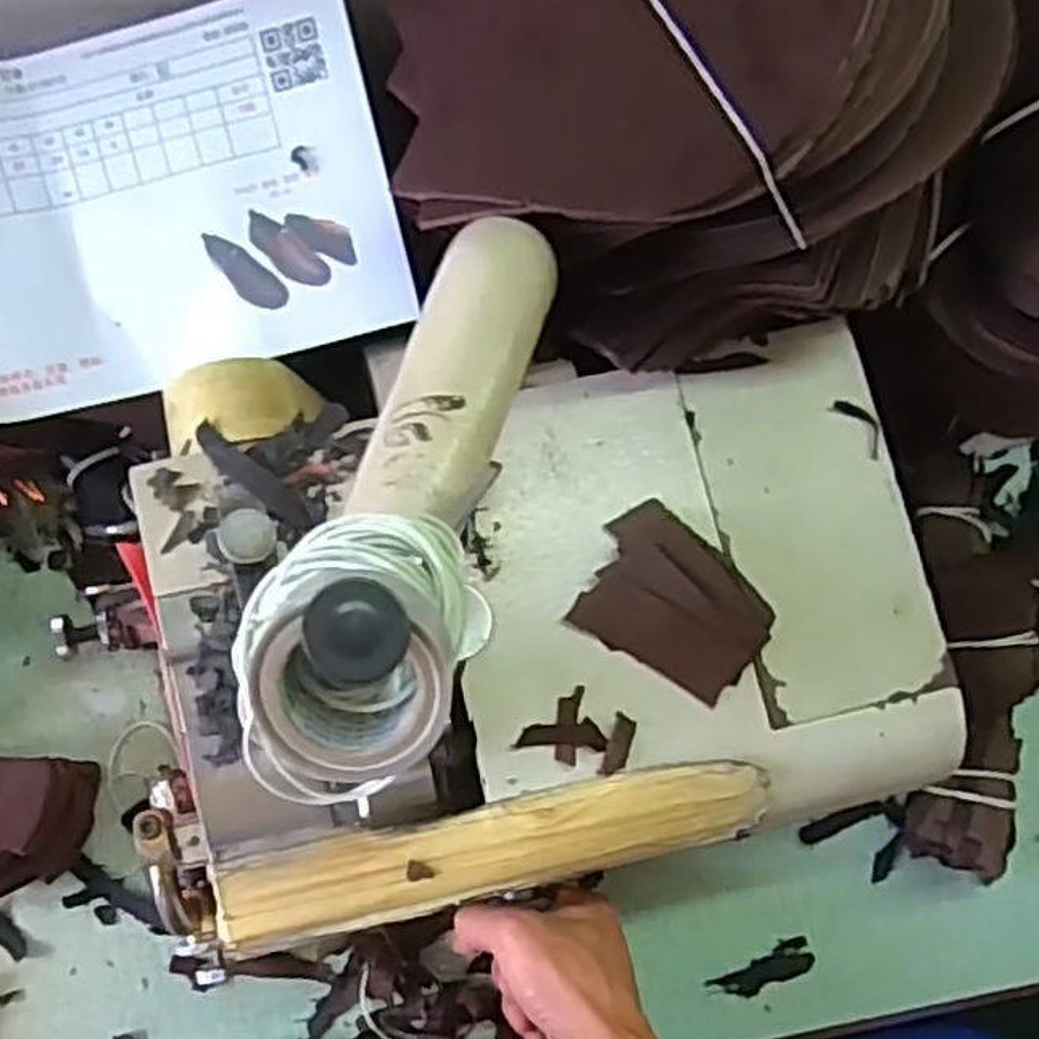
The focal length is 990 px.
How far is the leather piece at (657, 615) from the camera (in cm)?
43.3
